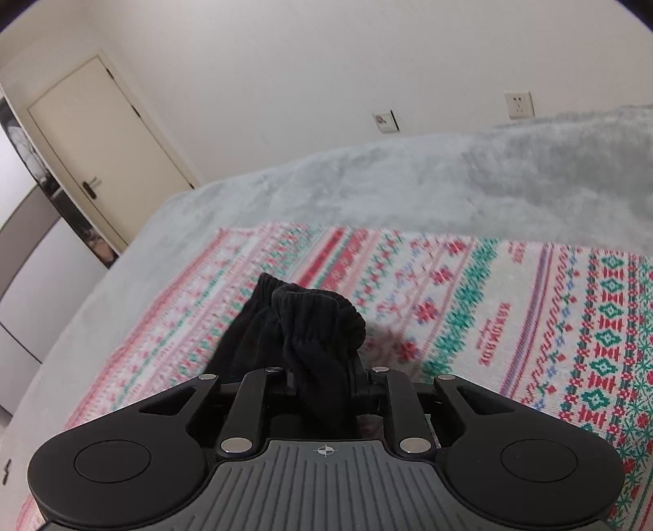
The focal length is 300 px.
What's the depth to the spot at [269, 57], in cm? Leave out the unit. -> 103.5
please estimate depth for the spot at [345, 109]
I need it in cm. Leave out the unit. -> 108.5
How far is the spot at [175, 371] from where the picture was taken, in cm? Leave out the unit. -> 24.6
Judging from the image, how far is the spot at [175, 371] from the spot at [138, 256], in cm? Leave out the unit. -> 63.4
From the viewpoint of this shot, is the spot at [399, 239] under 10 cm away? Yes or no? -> No
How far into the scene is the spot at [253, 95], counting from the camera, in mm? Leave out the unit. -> 1271
